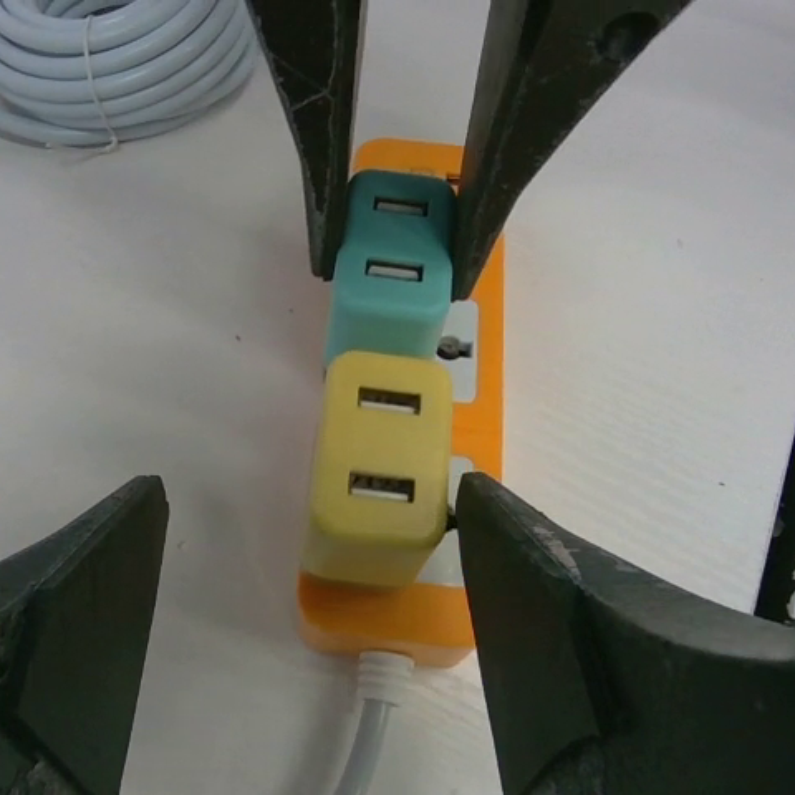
Query: Reading the image from its top edge downward, does the yellow plug near 385,423 come after the teal plug near 395,252?
Result: Yes
Query: Taking the top-left corner as the origin, which would have the maximum y pixel coordinate, the teal plug near 395,252 or the orange power strip?
Result: The orange power strip
